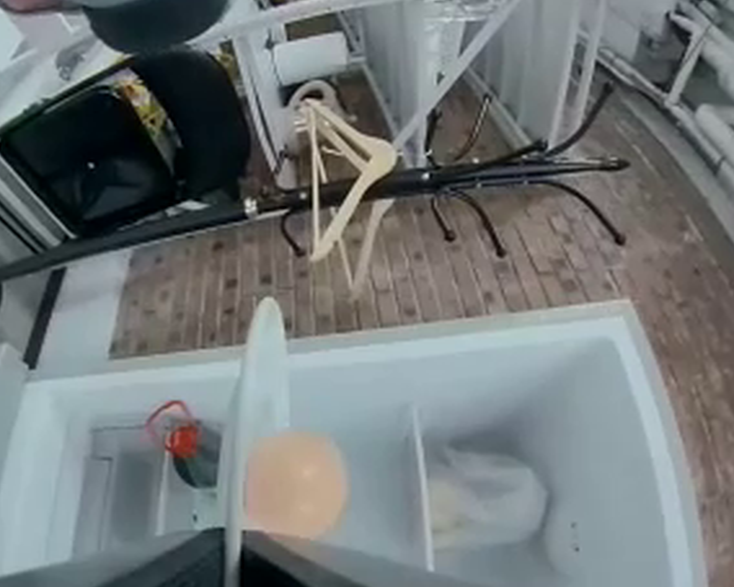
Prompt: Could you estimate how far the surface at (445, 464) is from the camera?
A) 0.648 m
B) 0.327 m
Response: A

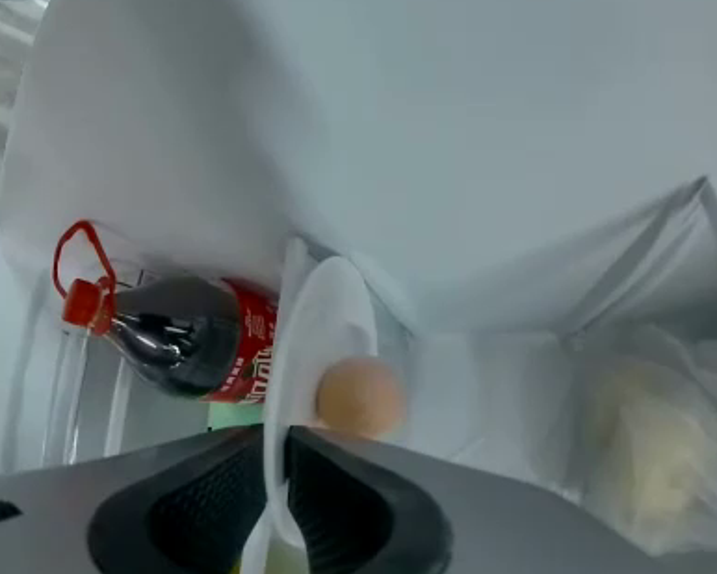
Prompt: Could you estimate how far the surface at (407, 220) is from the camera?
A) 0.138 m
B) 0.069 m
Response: A

